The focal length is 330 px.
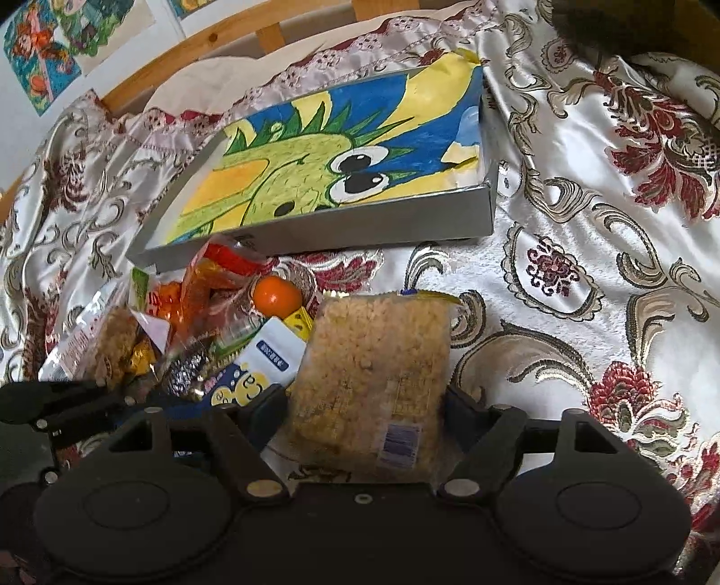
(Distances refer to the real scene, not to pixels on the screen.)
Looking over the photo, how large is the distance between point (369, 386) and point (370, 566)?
99 millimetres

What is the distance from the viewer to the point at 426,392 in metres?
0.130

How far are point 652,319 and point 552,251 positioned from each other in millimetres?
79

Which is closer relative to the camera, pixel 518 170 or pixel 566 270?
pixel 566 270

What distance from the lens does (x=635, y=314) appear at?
0.134m

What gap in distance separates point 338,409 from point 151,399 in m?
0.153

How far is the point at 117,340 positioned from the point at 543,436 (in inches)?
11.12

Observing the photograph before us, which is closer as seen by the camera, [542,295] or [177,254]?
[542,295]

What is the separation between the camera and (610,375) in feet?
0.417

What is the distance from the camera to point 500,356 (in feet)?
0.516

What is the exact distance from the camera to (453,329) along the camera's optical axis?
18.1 cm

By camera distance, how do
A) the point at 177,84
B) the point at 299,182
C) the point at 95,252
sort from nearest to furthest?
the point at 299,182, the point at 95,252, the point at 177,84

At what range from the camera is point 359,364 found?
0.144 m

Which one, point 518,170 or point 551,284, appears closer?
point 551,284

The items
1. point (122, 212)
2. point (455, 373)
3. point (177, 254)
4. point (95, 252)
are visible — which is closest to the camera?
point (455, 373)

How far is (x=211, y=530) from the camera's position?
0.134ft

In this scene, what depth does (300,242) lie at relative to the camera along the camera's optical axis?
0.224m

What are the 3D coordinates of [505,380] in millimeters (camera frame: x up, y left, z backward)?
(-34, -68, -149)

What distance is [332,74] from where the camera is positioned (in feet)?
1.403

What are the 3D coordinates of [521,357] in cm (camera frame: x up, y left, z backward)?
(-2.3, -7.7, -15.2)

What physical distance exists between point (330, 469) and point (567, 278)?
6.47 inches

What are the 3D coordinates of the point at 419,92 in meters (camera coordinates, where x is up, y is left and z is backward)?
(0.242, -0.061, -0.313)

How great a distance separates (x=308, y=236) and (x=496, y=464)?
0.187 m
